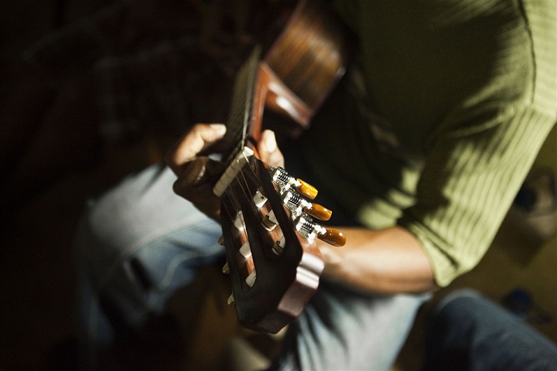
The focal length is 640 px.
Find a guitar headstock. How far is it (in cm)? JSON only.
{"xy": [270, 243], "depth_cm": 51.0}
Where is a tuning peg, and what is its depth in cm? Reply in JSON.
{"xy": [303, 205], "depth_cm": 50.8}
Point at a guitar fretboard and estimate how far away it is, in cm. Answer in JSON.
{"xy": [243, 103], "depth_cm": 74.9}
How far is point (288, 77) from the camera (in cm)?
88.6
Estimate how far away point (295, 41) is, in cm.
88.6
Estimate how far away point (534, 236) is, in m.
0.997
